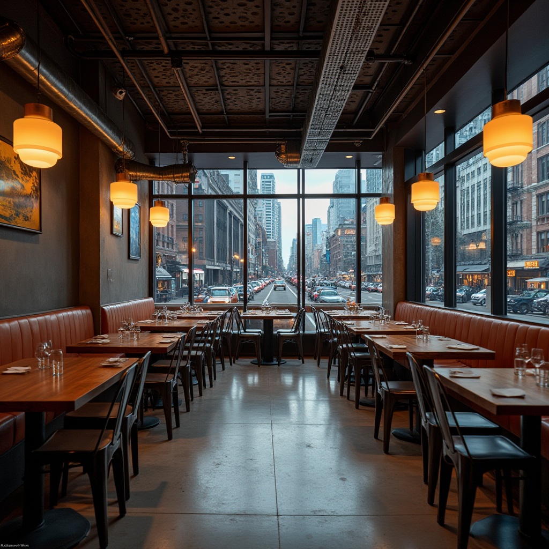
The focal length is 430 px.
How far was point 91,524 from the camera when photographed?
102 inches

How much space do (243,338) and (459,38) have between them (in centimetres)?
541

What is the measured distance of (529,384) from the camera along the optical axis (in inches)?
105

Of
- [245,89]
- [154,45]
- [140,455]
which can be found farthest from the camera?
[245,89]

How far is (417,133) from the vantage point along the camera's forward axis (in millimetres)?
7145

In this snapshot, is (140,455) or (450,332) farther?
(450,332)

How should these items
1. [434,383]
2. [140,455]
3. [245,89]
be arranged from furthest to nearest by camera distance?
[245,89], [140,455], [434,383]

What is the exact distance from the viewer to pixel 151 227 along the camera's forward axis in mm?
8891

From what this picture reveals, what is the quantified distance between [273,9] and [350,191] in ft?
16.2

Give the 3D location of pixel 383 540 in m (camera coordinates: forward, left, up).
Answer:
(2.46, -0.63, -1.52)

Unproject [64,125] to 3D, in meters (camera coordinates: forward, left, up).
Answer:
(5.70, 2.78, 1.97)

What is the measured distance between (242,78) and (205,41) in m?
1.21

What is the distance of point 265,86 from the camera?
6.56m

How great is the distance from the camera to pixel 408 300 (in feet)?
26.1

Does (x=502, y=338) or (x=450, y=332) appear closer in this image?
(x=502, y=338)

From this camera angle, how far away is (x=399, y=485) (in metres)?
3.15

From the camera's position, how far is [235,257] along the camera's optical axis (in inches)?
369

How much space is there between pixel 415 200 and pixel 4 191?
14.9ft

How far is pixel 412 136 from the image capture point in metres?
7.33

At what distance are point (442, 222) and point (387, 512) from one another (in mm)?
5369

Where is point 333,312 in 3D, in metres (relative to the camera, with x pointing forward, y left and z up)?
(8.33, -1.14, -0.73)

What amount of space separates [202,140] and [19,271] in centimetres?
462

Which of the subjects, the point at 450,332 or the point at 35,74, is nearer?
the point at 35,74
